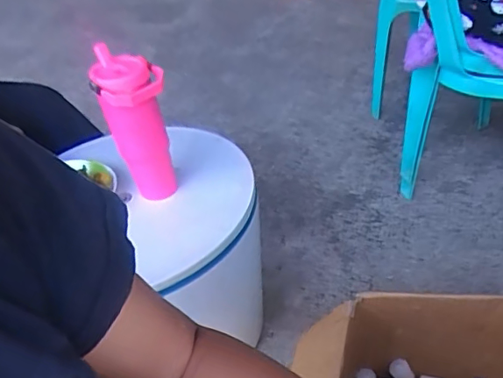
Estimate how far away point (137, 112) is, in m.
0.852
